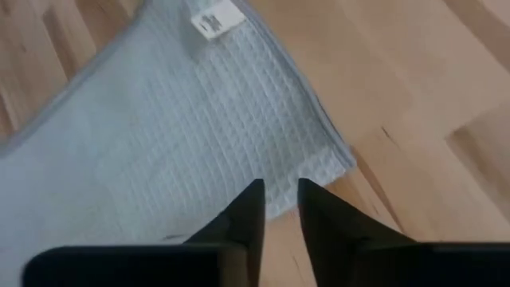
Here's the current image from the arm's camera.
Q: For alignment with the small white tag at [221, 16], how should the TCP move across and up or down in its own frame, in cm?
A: Left 3.6 cm, then up 7.7 cm
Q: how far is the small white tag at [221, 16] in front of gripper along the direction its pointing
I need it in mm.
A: 114 mm
